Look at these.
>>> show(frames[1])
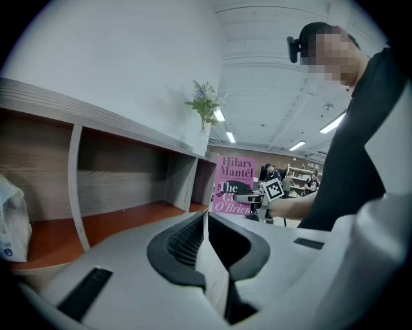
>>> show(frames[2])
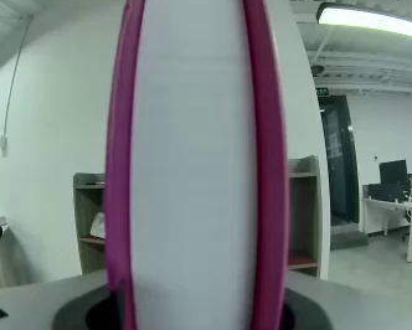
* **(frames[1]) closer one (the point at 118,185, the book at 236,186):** point at 118,185
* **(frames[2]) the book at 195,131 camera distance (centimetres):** 7
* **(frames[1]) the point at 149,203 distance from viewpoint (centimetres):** 33
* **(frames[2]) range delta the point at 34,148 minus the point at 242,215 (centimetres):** 85
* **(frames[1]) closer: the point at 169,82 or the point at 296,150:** point at 169,82
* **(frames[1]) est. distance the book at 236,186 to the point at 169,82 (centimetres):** 51
